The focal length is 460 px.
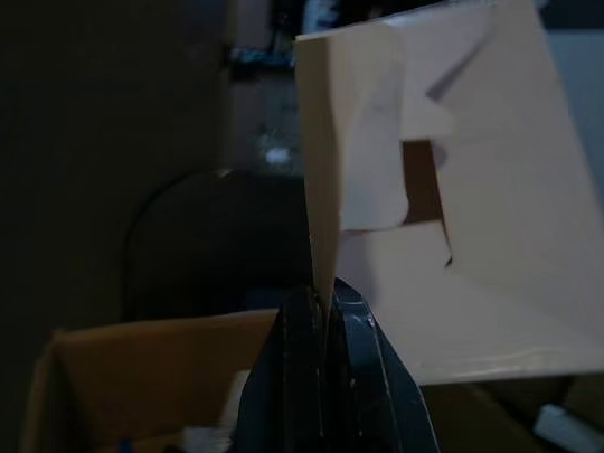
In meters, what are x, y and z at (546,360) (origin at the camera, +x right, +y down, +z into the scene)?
(0.063, 0.035, 0.119)

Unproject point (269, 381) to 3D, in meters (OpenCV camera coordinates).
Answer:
(-0.005, 0.025, 0.072)

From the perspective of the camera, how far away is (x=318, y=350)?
77 millimetres

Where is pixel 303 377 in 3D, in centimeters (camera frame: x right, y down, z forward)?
(0.0, 2.4, 7.1)

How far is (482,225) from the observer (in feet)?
0.442

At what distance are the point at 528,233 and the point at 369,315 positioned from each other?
0.248ft

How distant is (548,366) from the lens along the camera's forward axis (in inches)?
4.67

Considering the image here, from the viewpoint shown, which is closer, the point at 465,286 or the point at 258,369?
the point at 258,369

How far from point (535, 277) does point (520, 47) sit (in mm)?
68

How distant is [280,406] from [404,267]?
7.2 centimetres

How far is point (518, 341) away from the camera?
12.2cm

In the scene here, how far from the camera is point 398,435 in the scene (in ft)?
0.211

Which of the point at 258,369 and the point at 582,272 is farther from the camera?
the point at 582,272

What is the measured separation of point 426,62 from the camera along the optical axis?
0.134 meters

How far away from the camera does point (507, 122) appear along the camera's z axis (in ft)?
0.456

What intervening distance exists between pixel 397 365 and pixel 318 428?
0.056ft

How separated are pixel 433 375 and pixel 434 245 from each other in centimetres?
3.6

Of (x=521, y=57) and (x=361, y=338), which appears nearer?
(x=361, y=338)

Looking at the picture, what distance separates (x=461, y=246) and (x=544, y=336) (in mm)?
32

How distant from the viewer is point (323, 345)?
0.082 m

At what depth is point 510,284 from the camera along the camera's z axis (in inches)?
5.10
